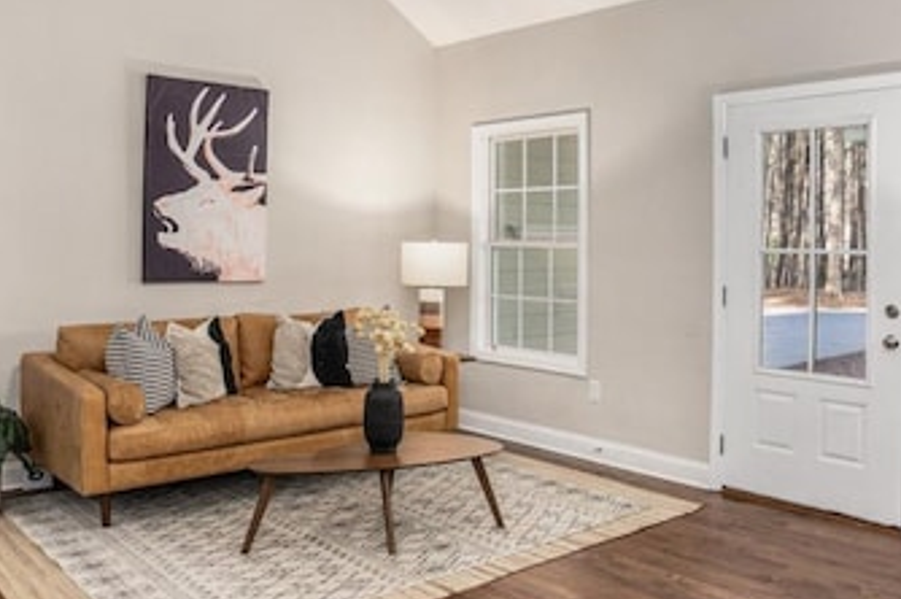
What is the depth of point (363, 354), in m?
5.141
